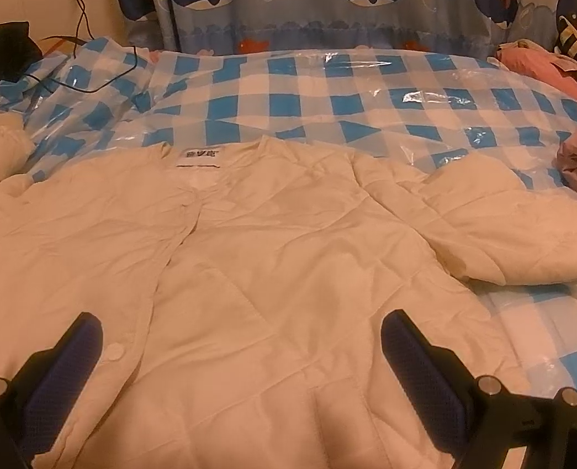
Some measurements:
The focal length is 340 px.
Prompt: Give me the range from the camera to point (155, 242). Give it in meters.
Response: 0.299 meters

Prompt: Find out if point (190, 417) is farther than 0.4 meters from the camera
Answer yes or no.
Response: no

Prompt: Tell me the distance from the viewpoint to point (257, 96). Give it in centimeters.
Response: 57.8 centimeters

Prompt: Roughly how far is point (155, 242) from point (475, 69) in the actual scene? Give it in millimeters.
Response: 687 millimeters

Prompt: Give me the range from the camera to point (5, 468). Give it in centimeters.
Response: 3.5 centimeters

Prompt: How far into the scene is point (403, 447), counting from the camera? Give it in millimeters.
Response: 167 millimeters

